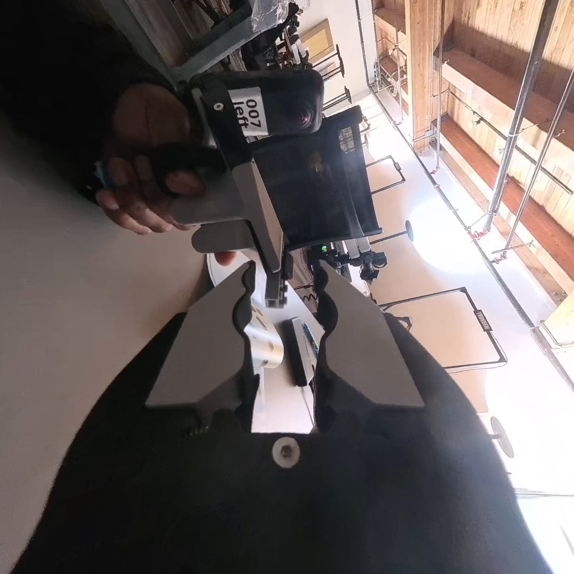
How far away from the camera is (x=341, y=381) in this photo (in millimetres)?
70

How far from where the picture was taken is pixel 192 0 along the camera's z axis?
2.670 m

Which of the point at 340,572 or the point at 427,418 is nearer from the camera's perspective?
the point at 340,572

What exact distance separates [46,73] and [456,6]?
6.362 meters

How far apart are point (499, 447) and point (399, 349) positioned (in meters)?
4.033

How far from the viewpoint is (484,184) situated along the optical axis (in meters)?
3.936

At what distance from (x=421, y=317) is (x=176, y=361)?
4193 millimetres

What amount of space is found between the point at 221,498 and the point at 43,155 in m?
0.240

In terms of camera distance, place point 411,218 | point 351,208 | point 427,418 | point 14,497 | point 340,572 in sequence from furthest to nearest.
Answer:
point 411,218
point 351,208
point 14,497
point 427,418
point 340,572

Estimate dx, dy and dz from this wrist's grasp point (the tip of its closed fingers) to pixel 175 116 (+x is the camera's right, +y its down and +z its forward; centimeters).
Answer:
(-7.5, -10.1, 1.1)

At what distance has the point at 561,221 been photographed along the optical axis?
3.135 metres

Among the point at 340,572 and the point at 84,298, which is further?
the point at 84,298

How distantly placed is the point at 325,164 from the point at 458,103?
577.1 cm

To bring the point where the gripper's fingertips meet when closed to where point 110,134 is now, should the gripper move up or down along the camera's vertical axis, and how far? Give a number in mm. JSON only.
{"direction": "up", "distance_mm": 91}

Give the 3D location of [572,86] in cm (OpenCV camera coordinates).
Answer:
(230.8, -162.0, 194.4)

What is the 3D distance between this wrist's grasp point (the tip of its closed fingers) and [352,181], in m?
0.741

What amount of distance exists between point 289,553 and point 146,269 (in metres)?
0.232

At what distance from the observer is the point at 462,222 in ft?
13.800

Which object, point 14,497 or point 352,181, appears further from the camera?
point 352,181

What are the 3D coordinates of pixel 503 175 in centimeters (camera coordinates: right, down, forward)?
(278.9, -144.0, 310.5)

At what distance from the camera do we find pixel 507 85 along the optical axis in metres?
3.216

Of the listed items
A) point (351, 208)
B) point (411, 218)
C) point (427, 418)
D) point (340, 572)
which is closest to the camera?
point (340, 572)

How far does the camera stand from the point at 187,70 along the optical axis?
125.3 centimetres

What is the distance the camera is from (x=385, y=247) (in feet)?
15.047

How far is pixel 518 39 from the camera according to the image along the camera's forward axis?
9.756ft

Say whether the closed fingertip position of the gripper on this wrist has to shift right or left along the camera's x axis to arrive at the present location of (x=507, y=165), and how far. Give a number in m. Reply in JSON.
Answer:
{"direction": "right", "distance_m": 2.749}

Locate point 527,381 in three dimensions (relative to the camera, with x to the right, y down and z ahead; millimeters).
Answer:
(2964, 1159, 2968)
